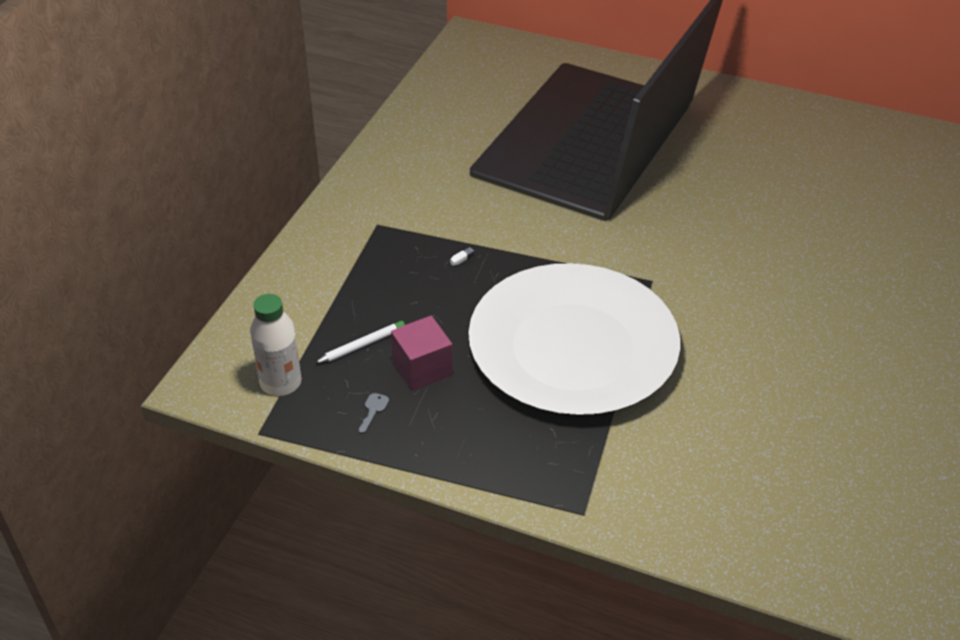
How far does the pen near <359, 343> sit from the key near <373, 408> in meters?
0.10 m
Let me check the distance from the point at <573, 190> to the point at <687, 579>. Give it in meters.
0.59 m
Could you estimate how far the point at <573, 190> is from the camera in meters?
1.54 m
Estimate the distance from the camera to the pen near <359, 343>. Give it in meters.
1.34 m
